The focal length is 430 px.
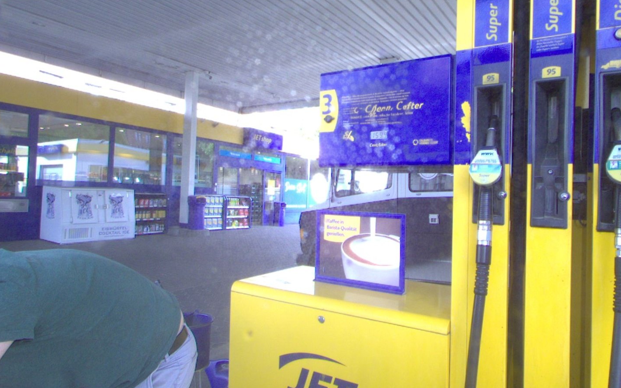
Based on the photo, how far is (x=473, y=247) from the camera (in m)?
5.04

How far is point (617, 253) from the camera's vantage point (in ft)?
13.9

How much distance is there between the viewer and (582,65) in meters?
1.21

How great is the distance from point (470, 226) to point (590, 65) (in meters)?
4.28

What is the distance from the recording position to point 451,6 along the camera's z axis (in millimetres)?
1153

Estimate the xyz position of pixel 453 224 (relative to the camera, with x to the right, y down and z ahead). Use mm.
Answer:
(1777, 354, 5161)

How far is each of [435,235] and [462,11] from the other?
14.6 feet

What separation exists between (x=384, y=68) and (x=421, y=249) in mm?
4423

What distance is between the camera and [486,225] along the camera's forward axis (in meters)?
4.95

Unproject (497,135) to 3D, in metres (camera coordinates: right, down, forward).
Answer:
(0.57, -0.17, 1.27)

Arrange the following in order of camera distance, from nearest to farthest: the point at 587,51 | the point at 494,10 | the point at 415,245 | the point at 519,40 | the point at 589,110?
the point at 589,110, the point at 494,10, the point at 587,51, the point at 519,40, the point at 415,245

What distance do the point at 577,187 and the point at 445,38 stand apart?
0.56 metres

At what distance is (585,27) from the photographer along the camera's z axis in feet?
3.92

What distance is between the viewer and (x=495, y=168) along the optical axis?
1.27m

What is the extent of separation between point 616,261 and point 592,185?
3.95 meters

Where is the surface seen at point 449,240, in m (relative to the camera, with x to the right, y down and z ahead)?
(1.74, 0.54, 5.18)

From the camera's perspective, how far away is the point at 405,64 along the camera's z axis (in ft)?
4.24

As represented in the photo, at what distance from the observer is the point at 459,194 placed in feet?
4.67

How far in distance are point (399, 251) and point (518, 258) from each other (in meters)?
1.41

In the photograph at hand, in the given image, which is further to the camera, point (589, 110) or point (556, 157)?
point (556, 157)

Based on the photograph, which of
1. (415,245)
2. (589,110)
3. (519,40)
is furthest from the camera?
(415,245)

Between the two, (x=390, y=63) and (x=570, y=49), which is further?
(x=390, y=63)

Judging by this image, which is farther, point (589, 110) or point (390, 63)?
point (390, 63)
